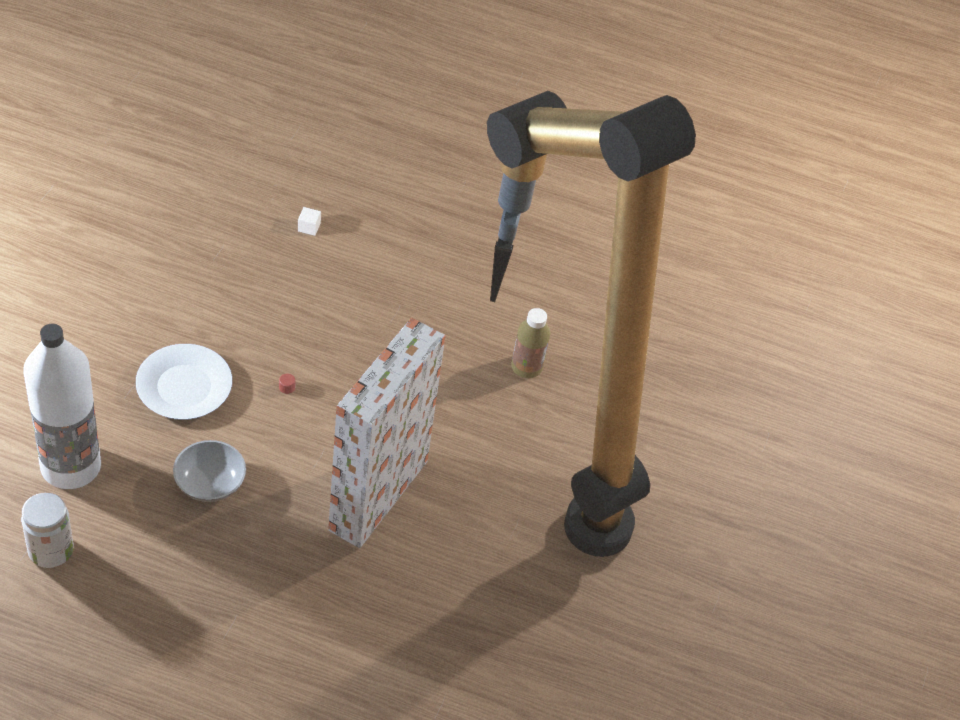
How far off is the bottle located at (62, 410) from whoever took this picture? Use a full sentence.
In this image, the depth of the bottle located at (62, 410) is roughly 2.31 metres.
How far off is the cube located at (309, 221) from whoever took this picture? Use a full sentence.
In this image, the depth of the cube located at (309, 221) is roughly 2.80 metres.
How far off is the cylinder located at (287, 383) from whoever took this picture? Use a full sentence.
In this image, the depth of the cylinder located at (287, 383) is roughly 2.59 metres.
